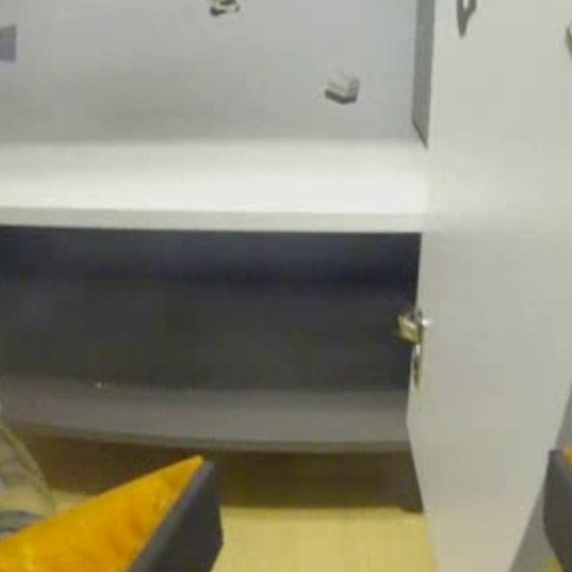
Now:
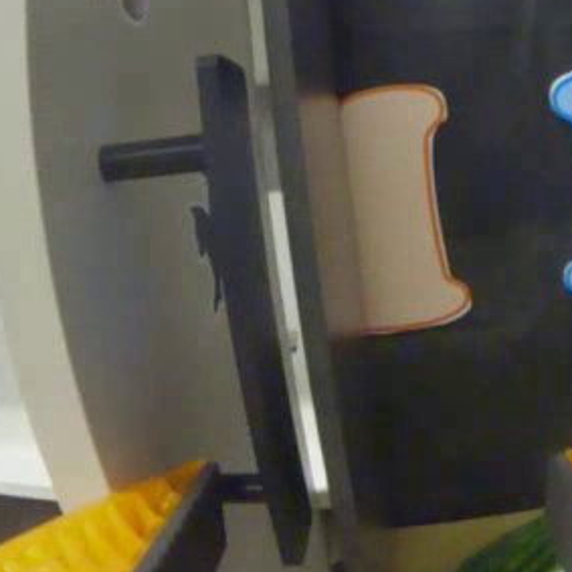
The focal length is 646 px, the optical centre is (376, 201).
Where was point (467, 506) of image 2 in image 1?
hidden
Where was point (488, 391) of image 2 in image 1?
hidden
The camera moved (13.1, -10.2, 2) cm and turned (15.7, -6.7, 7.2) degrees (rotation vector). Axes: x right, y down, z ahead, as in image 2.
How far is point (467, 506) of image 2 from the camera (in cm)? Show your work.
In image 1: hidden, so can't triangulate
Depth ~ 76.4 cm
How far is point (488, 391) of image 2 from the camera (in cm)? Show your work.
In image 1: hidden, so can't triangulate
Depth ~ 73.8 cm
